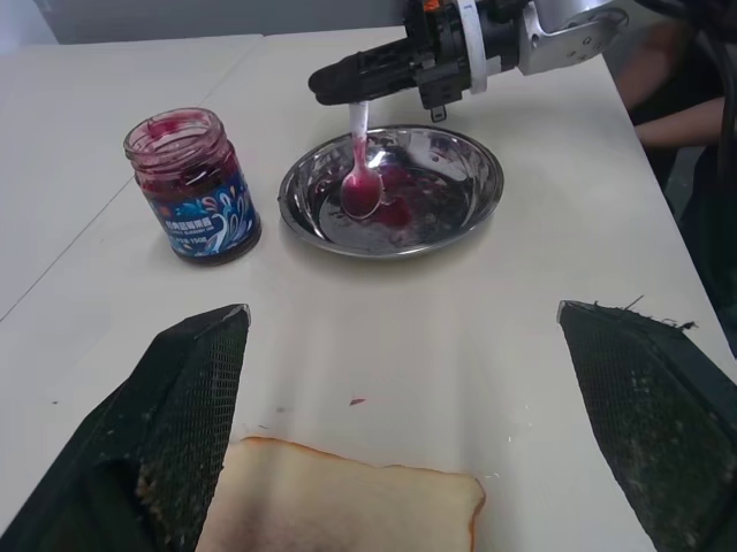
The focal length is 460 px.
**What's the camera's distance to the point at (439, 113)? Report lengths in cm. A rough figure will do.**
37

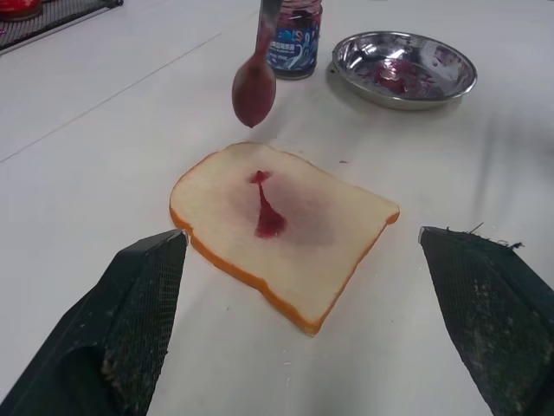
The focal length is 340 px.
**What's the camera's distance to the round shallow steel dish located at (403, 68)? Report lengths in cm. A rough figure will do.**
37

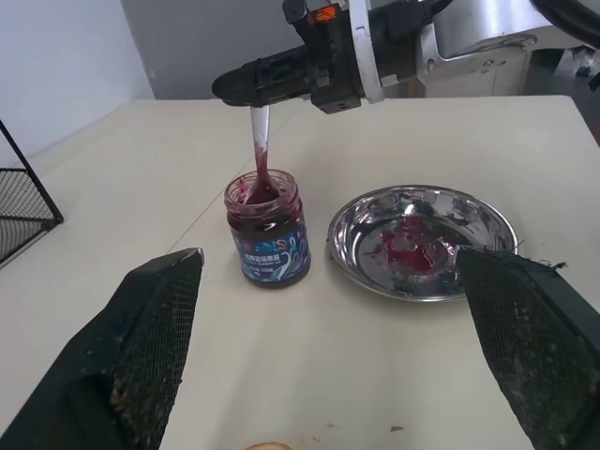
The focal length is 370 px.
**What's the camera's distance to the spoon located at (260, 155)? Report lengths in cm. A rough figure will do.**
27

